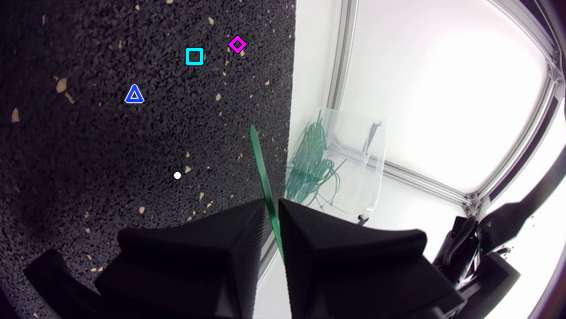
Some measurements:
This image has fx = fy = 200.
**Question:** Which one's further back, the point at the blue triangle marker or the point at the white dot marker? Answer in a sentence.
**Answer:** Of the two, the point at the blue triangle marker and the point at the white dot marker, the farther is the point at the white dot marker.

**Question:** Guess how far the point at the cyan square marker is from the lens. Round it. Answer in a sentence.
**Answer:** In camera coordinates, the point at the cyan square marker has a depth of 9cm.

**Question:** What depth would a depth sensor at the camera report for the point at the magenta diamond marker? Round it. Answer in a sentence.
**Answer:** In camera coordinates, the point at the magenta diamond marker has a depth of 11cm.

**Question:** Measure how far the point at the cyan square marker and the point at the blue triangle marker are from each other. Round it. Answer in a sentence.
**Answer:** The vector from the point at the cyan square marker to the point at the blue triangle marker has a length of 4cm.

